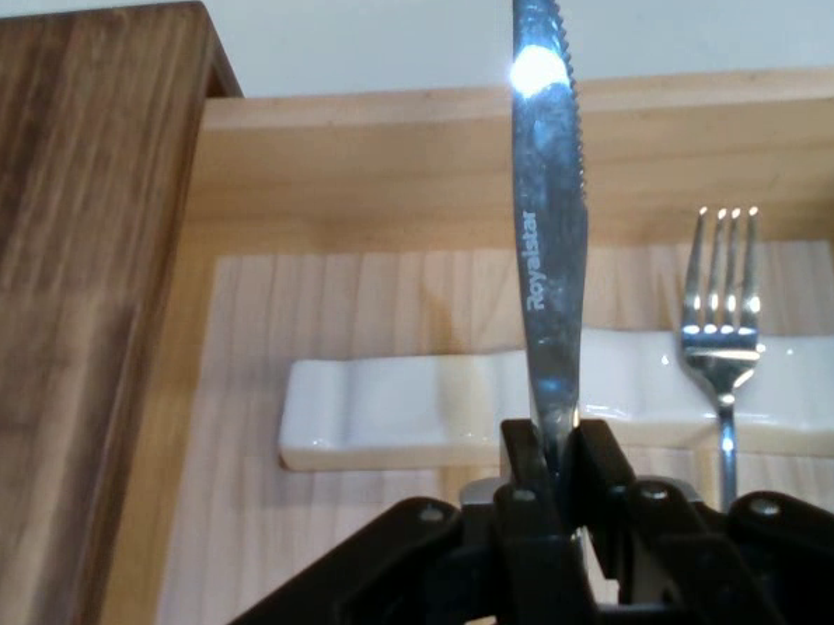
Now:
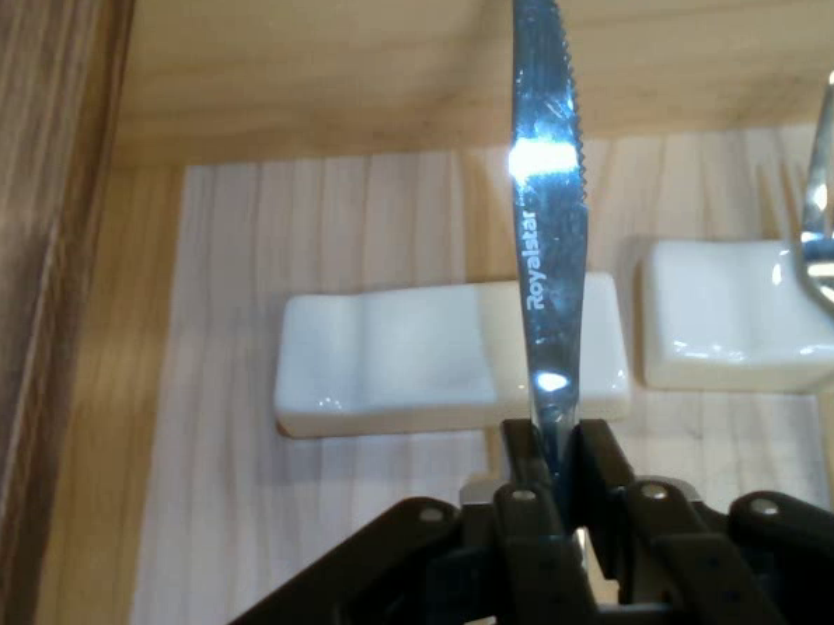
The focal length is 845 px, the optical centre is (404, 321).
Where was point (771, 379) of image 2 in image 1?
[658, 435]
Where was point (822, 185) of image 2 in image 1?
[695, 291]
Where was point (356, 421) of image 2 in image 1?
[342, 458]
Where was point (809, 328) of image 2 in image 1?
[686, 398]
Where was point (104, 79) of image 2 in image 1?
[174, 200]
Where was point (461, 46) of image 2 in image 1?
[432, 179]
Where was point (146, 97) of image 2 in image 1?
[192, 205]
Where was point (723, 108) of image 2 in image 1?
[632, 230]
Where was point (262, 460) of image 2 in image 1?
[267, 488]
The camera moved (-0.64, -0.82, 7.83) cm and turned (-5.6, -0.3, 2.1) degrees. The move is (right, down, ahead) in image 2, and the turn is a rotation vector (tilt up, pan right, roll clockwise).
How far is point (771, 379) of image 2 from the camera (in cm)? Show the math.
Match in image 1: (658, 435)
Lens distortion: small
Without the rotation = (658, 435) rotated by (5.6, 0.3, -2.1) degrees = (663, 342)
Shift in x = 663 - 771 = -108 px
Pixels from centre = 663 - 404 = 259 px
Depth = (focal length * move right - pixels from centre * move ahead) / shift = (845 * (-0.64) - 259 * 7.83) / (-108) = (-540.8 - 2027.97) / (-108) = -2568.77 / (-108) = 23.8 cm
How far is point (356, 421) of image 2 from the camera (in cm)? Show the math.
Match in image 1: (342, 458)
Lens distortion: small
Without the rotation = (342, 458) rotated by (5.6, 0.3, -2.1) degrees = (351, 376)
Shift in y = 376 - 421 = -45 px
Pixels from centre = 376 - 321 = 55 px
Depth = (focal length * move down - pixels from centre * move ahead) / shift = (845 * (-0.82) - 55 * 7.83) / (-45) = (-692.9 - 430.65) / (-45) = -1123.55 / (-45) = 25.0 cm
